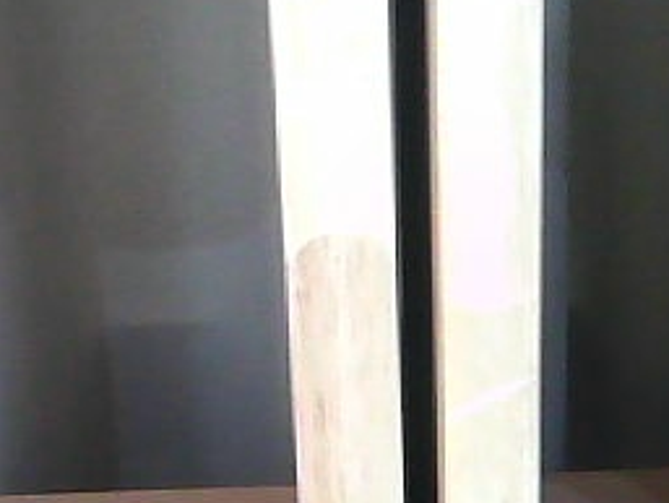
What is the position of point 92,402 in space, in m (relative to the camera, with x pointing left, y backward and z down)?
(0.115, -0.622, 0.073)

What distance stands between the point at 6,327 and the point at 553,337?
10.03 inches

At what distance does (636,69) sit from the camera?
565mm

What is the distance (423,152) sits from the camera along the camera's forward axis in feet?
0.59

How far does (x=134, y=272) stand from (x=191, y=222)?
0.04 m

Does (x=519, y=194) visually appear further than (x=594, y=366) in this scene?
No

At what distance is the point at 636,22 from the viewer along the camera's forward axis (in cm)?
56.1

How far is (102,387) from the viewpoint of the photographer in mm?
621

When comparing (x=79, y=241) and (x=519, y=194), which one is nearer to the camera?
(x=519, y=194)

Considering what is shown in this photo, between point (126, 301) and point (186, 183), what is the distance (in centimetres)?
6.3

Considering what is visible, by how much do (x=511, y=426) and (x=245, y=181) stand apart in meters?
0.45

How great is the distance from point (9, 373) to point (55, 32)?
0.529ft

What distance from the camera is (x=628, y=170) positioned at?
57.5 cm

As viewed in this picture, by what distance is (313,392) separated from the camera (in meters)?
0.14

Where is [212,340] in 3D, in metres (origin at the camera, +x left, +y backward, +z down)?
(0.058, -0.615, 0.043)

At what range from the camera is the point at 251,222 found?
604 mm

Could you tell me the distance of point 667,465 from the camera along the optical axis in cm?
60.0

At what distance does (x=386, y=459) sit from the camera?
14.5cm

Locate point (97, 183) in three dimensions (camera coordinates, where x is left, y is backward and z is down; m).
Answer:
(0.108, -0.600, -0.031)

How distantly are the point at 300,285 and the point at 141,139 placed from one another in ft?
1.53
